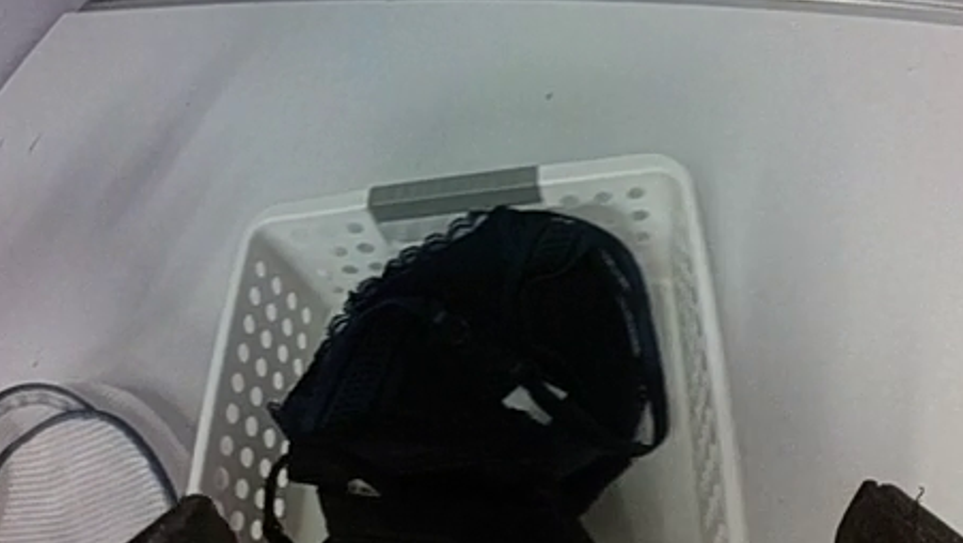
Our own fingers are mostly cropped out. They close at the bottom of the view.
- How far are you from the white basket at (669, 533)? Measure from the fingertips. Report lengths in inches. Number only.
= 8.9
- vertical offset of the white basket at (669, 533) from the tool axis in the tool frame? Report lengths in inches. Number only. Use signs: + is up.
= -7.0
